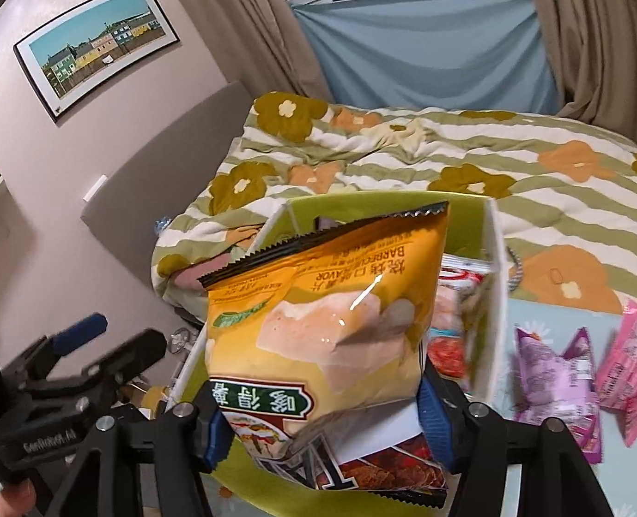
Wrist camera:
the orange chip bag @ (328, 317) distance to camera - 3 inches
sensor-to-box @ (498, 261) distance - 8 inches
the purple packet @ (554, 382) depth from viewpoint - 6 inches
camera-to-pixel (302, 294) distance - 3 inches
